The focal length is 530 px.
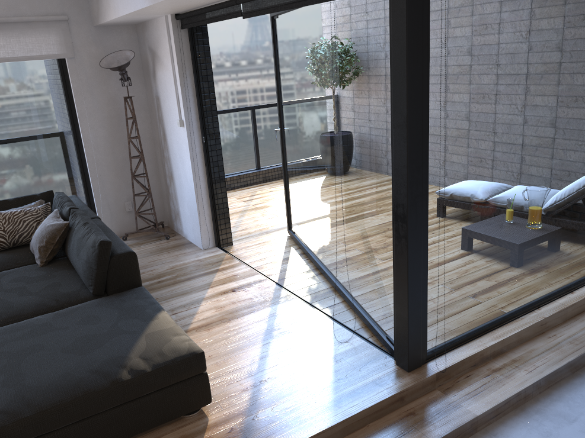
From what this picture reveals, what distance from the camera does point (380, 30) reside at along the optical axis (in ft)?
8.53

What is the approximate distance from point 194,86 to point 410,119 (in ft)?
8.50

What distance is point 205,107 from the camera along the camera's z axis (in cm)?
461

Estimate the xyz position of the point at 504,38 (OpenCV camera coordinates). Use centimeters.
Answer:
(108, -92, 270)

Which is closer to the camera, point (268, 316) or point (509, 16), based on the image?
point (509, 16)

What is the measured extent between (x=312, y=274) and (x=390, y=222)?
154cm

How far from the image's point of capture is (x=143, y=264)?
4642 millimetres

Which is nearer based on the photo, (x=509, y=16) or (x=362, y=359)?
(x=509, y=16)

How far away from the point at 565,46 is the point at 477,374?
1.91 m

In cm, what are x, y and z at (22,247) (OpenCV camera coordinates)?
(-215, 22, 417)

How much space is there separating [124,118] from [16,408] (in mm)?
3561

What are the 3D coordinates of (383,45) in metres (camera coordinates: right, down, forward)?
(0.44, -0.85, 2.60)

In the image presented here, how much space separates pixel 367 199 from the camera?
3.09 m

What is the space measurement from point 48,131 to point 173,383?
342 cm

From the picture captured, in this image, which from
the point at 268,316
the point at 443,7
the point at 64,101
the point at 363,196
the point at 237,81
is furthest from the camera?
the point at 237,81

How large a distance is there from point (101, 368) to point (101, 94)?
339 cm

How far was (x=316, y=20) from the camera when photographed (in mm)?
3496

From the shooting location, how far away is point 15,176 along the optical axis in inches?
193

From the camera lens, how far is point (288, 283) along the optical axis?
4.12 m

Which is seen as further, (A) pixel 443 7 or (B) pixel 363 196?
(B) pixel 363 196

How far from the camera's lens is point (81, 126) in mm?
5027

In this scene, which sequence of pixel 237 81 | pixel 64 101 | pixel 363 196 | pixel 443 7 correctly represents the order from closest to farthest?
pixel 443 7, pixel 363 196, pixel 64 101, pixel 237 81

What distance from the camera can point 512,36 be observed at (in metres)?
2.73
